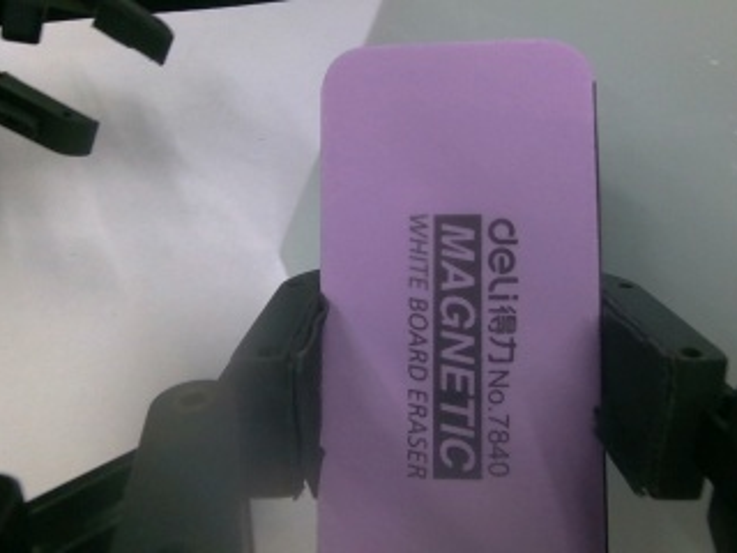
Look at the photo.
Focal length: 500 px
Operator: Can you estimate how far the spot at pixel (219, 337) is from the eraser at (457, 286)? Tell me briefly.
Robot: 19.1 centimeters
Operator: Straight-line distance, the spot at pixel (390, 473) to the spot at pixel (155, 38)? Tell me briefly.
Robot: Around 30.2 centimeters.
Operator: distance camera the spot at pixel (252, 192)
Tell me briefly.
Robot: The depth is 30.9 centimeters.
Operator: The spot at pixel (277, 519) is how far from the spot at pixel (199, 226)? Tell me briefly.
Robot: roughly 16.4 centimeters
Operator: Is the eraser at (457, 286) set back farther from the camera than the spot at pixel (199, 226)? Reply YES or NO.
Robot: NO.
Operator: depth from camera for the spot at pixel (277, 519)
Tell me briefly.
Robot: 19.8 centimeters.
